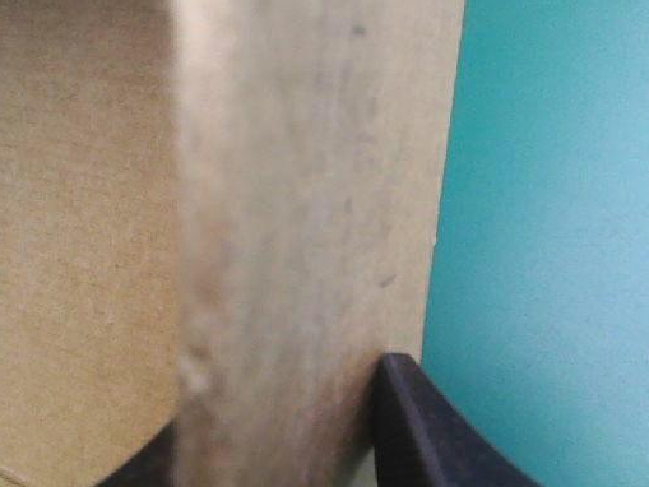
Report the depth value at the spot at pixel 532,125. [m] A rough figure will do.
Close to 0.42 m.
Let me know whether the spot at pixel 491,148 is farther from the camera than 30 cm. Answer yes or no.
yes
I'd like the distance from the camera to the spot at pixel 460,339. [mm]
Depth: 384 mm.
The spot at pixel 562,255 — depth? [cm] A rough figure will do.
It's roughly 38 cm from the lens.
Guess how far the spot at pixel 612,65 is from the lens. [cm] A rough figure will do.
I'd estimate 41 cm.
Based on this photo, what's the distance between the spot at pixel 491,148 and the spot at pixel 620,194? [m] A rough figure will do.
About 0.08 m, straight-line.
